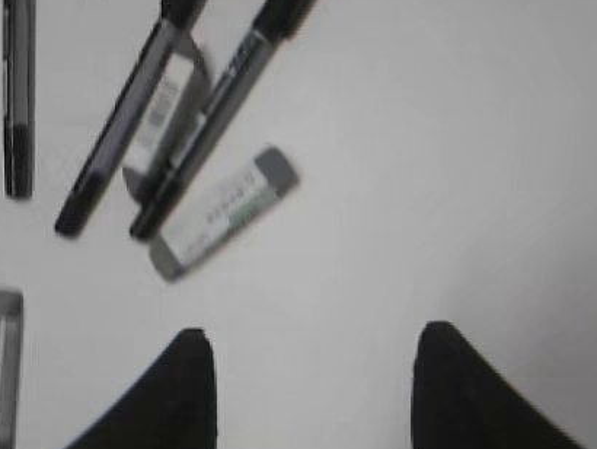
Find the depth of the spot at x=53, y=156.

27.9 cm

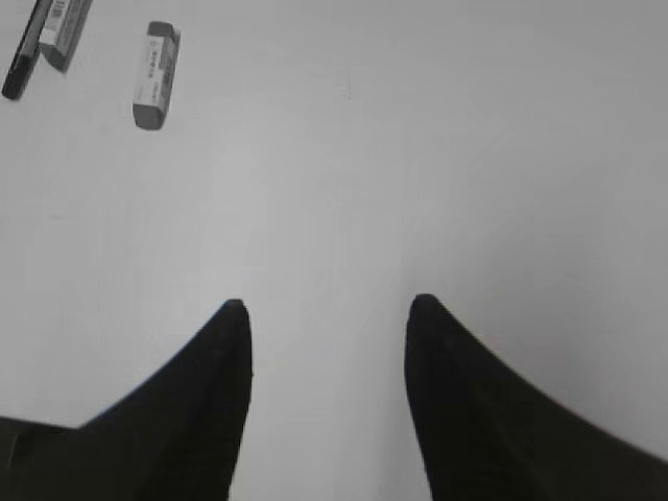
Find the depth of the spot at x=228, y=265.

28.8 cm

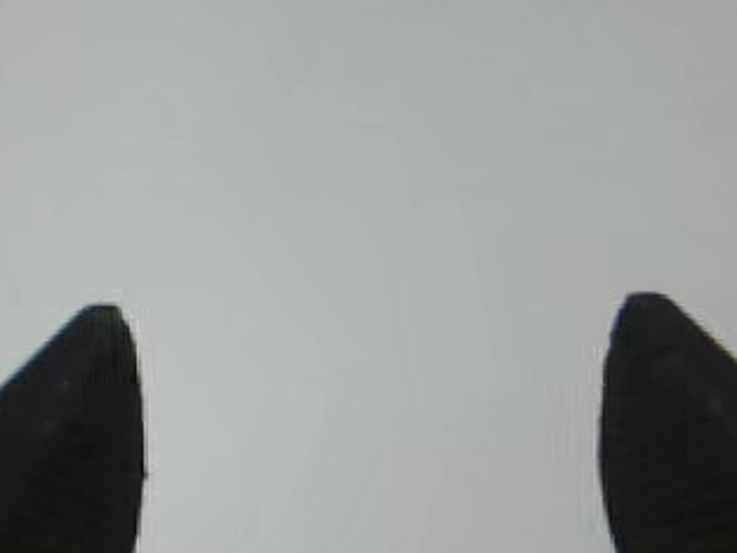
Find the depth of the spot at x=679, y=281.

37.3 cm

